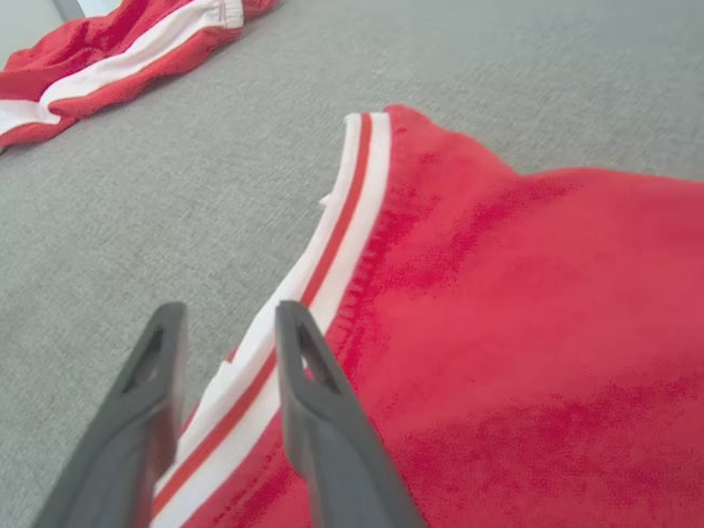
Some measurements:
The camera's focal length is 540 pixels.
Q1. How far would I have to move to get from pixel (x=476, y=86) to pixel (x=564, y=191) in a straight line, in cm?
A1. roughly 9.4 cm

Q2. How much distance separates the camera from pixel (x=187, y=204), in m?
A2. That's 0.224 m.

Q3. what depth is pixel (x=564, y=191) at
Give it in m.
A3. About 0.152 m from the camera.

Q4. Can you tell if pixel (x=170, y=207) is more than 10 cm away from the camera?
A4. yep

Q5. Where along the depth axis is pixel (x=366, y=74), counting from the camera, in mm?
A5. It's about 259 mm away.

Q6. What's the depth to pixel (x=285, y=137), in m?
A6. It's roughly 0.238 m from the lens.

